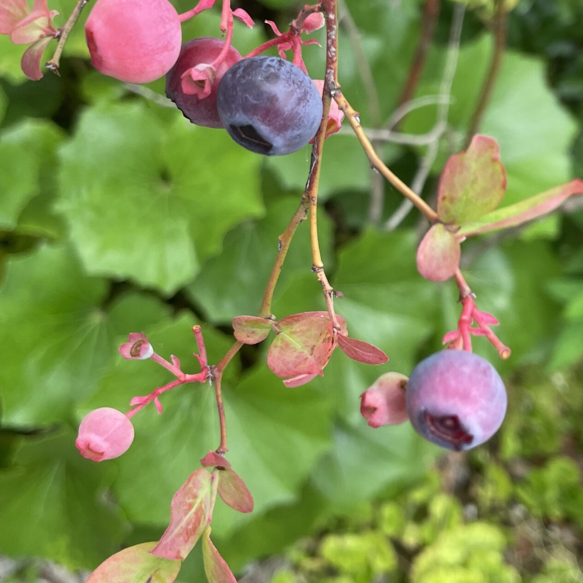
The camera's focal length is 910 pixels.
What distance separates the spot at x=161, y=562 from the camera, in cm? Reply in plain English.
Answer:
The scene depth at the spot at x=161, y=562 is 11.8 cm.
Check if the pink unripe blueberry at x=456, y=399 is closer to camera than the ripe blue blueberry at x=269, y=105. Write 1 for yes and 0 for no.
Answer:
0
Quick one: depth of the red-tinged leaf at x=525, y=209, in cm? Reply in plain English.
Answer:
As far as I can tell, the red-tinged leaf at x=525, y=209 is 14.4 cm from the camera.
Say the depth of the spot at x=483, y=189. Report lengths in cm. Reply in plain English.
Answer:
Seen from the camera, the spot at x=483, y=189 lies at a depth of 12.8 cm.
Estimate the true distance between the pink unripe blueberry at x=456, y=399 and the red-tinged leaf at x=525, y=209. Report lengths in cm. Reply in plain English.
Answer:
As the crow flies, the pink unripe blueberry at x=456, y=399 to the red-tinged leaf at x=525, y=209 is 3.1 cm.
